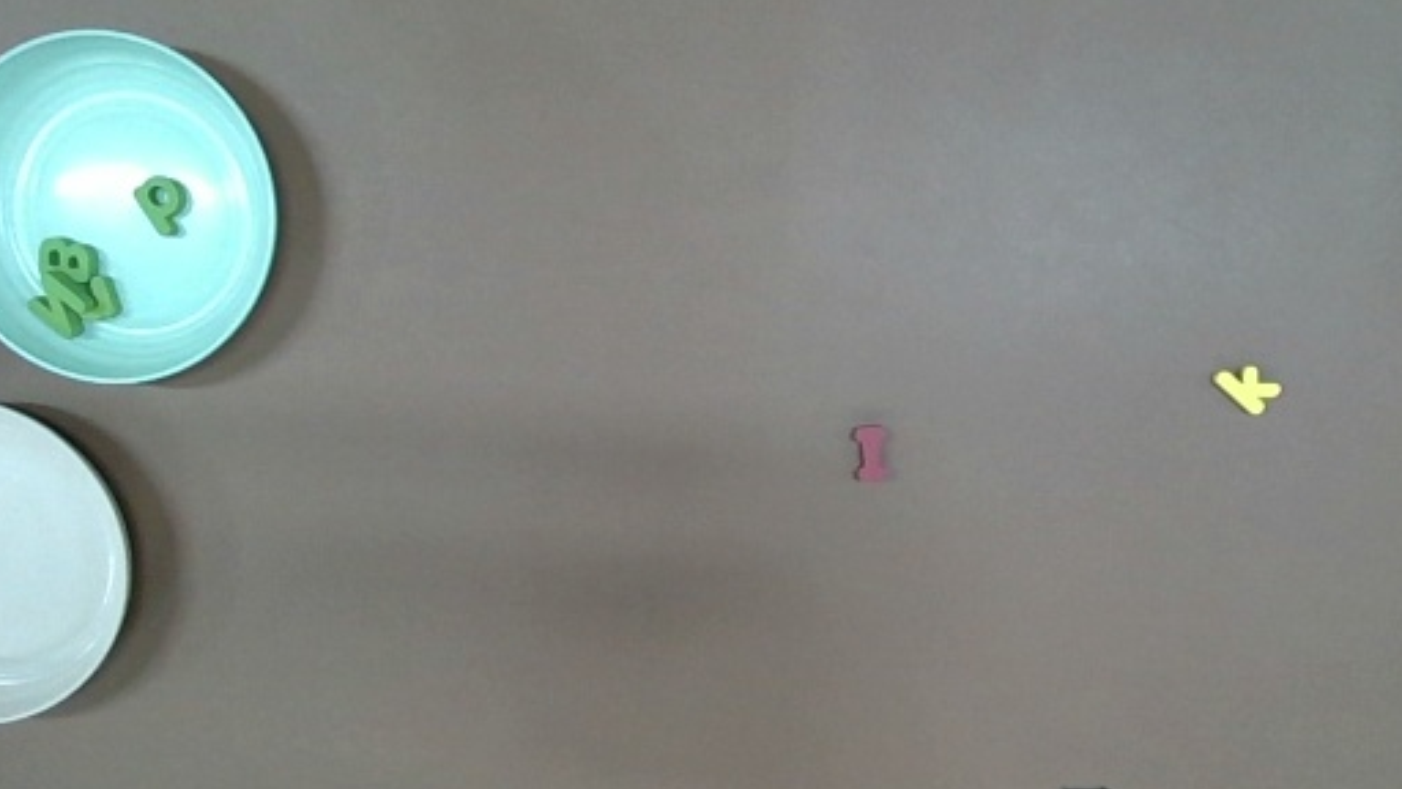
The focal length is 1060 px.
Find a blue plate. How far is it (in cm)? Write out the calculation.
Position in the image: (83, 116)
Edge pixels: (108, 31), (108, 382)
Size in pixels = 382 − 31 = 351 px
Physical size ≈ 19.8 cm
Distance = focal length × physical size ÷ size in pixels = 1060 × 19.8 ÷ 351 = 59.8 cm
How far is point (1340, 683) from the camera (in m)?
0.63
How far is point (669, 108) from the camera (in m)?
0.61
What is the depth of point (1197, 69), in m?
0.59
